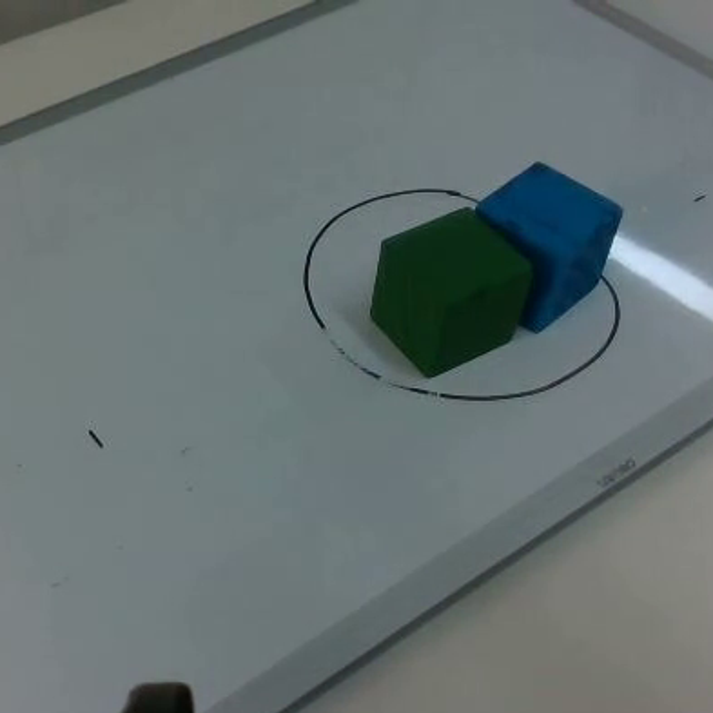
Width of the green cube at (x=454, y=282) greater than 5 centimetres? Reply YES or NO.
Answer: YES.
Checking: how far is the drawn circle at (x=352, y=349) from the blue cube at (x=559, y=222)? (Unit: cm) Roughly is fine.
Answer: 11 centimetres.
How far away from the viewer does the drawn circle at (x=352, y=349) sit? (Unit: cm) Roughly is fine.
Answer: 53 centimetres.
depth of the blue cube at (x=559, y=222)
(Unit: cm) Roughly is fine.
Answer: 51 centimetres.
